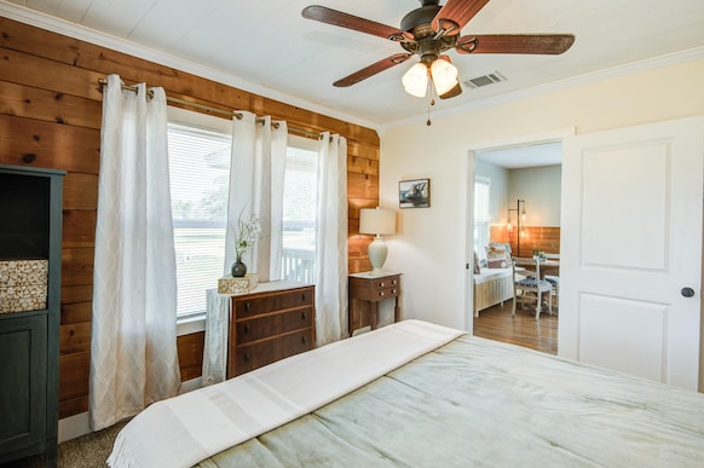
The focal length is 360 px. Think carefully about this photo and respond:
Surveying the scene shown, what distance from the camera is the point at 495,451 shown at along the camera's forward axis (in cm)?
106

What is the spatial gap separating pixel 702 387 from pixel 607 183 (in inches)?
57.4

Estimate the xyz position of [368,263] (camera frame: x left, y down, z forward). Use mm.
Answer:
(-192, 334, 4163)

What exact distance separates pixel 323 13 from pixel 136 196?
5.52ft

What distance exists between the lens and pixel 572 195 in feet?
9.06

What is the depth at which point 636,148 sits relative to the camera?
2.46 m

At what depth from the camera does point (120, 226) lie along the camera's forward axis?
2.25 m

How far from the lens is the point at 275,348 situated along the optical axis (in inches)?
108

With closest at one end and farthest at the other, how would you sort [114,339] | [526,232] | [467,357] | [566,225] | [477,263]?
[467,357] → [114,339] → [566,225] → [477,263] → [526,232]

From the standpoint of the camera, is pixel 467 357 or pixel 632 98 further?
pixel 632 98

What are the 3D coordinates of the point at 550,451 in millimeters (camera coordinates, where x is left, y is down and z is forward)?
(-592, 647, 1068)

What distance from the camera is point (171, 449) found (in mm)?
1041

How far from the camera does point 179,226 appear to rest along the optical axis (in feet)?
8.69

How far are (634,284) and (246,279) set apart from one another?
9.00 feet

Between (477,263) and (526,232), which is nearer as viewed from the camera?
(477,263)

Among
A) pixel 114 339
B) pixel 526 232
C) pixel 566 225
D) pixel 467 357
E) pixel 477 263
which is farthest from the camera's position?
pixel 526 232

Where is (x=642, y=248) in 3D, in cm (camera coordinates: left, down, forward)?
(-202, 10, 245)

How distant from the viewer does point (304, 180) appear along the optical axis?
3.45m

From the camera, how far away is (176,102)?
2.54m

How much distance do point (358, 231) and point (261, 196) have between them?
52.8 inches

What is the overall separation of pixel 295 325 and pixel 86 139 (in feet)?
6.22

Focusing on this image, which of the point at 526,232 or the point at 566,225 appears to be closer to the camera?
the point at 566,225

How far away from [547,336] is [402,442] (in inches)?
150
